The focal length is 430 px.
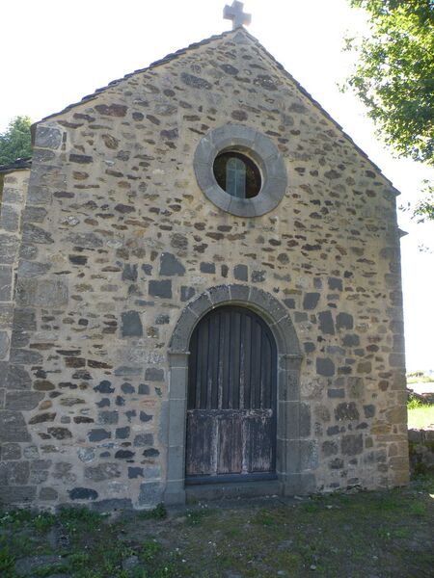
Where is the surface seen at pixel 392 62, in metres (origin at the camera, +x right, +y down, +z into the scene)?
(3.55, -4.61, 8.66)

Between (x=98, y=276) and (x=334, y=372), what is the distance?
366 centimetres

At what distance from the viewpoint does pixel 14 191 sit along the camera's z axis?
5281 mm

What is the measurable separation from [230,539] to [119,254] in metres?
3.50

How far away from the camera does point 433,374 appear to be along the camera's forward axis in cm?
2383

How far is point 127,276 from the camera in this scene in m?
5.46

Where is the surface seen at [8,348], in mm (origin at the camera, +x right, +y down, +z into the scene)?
(-2454, 697, 5016)

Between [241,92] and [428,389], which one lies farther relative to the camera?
[428,389]

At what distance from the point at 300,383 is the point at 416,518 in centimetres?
213

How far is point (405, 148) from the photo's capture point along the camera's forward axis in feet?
29.2

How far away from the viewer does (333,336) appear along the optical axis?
21.2 ft

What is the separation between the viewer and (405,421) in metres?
6.84

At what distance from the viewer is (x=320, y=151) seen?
22.7ft

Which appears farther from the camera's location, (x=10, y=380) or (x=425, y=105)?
(x=425, y=105)

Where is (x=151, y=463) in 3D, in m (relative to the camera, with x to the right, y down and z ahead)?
(-0.80, 2.14, 5.22)

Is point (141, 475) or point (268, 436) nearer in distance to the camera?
point (141, 475)

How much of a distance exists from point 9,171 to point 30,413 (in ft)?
9.64

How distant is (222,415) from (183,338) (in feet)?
4.14

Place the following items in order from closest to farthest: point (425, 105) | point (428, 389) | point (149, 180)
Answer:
point (149, 180), point (425, 105), point (428, 389)

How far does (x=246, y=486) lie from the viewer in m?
5.64

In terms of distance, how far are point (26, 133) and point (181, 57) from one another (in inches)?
453

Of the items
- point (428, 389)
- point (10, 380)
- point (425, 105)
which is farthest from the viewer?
point (428, 389)

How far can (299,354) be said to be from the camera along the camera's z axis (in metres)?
6.11
